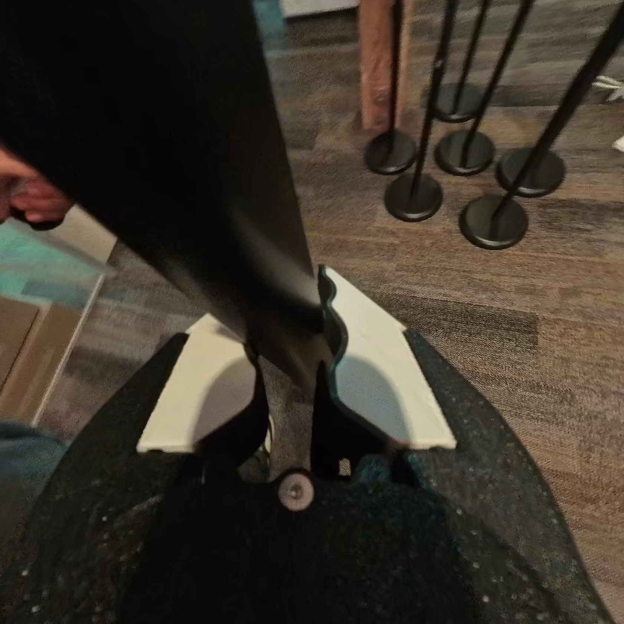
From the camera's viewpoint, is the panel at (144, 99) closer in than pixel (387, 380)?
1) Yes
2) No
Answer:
1)
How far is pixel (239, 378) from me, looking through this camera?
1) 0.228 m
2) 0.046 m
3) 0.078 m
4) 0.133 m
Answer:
3)
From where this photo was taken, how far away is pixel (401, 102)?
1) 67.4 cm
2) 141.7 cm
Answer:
2)
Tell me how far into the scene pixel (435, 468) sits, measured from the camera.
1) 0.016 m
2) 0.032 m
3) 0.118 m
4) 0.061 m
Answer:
4)
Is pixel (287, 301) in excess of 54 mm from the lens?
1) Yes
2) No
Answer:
1)
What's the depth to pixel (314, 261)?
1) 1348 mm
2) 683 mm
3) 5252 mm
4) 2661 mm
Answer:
1)
